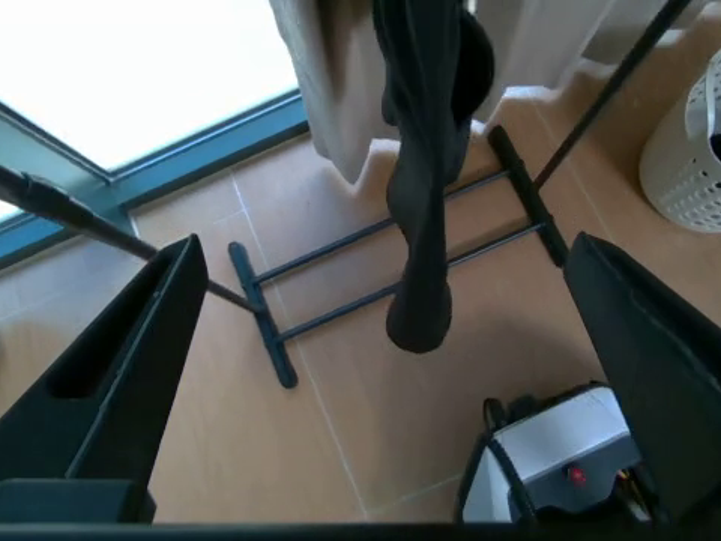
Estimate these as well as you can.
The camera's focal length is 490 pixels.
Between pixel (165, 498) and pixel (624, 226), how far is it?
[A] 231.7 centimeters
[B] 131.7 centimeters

B

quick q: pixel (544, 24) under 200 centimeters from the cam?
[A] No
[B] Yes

B

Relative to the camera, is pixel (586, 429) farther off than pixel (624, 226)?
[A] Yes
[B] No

B

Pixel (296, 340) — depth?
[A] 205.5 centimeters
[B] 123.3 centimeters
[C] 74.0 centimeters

B

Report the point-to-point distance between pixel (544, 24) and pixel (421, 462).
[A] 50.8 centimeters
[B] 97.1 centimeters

B

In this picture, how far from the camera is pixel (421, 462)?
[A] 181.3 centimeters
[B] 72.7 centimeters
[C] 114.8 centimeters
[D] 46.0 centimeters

C

